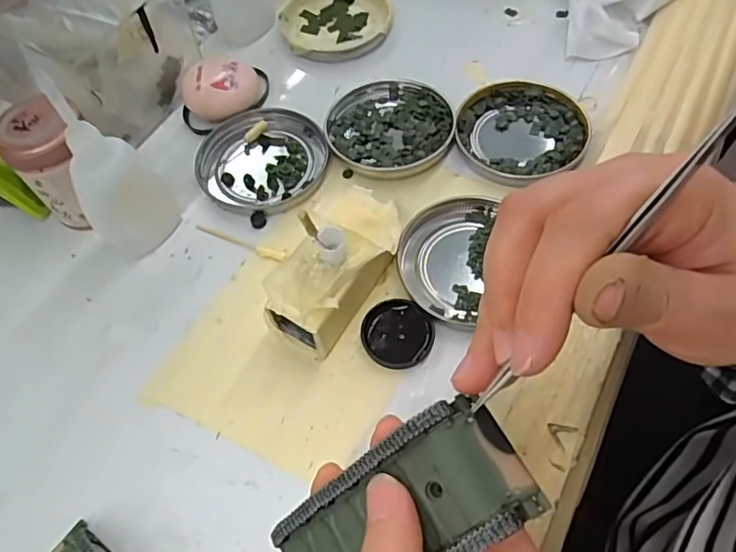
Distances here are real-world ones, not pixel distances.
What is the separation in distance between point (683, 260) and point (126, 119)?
323 mm

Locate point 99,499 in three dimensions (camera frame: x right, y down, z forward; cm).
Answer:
(-12.2, 10.2, 25.7)

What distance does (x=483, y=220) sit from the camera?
319 millimetres

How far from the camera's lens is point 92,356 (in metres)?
0.293

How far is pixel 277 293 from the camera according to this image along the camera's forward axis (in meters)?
0.258

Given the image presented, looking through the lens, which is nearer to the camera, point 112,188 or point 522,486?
point 522,486

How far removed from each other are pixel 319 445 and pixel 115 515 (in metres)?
0.095

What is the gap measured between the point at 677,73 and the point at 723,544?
0.914ft

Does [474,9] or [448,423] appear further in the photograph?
[474,9]

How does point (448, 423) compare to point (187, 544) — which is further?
point (187, 544)

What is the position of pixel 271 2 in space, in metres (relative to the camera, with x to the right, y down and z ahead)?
(-0.071, -0.201, 0.415)

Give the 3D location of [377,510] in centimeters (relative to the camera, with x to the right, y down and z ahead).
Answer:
(0.3, 7.3, 17.7)

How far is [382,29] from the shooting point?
40.8 centimetres

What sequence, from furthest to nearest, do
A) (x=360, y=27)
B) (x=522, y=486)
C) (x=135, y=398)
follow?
(x=360, y=27), (x=135, y=398), (x=522, y=486)

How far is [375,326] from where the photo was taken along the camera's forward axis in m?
0.289

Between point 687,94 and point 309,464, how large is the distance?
1.051 ft

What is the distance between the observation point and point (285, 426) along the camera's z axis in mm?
269

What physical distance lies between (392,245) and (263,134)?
0.139 metres

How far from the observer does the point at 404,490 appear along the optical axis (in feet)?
0.593

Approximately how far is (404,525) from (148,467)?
5.75 inches

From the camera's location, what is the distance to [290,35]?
0.415 meters

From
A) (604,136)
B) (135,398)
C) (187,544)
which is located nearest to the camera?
(187,544)

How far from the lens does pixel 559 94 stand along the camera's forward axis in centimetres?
35.6
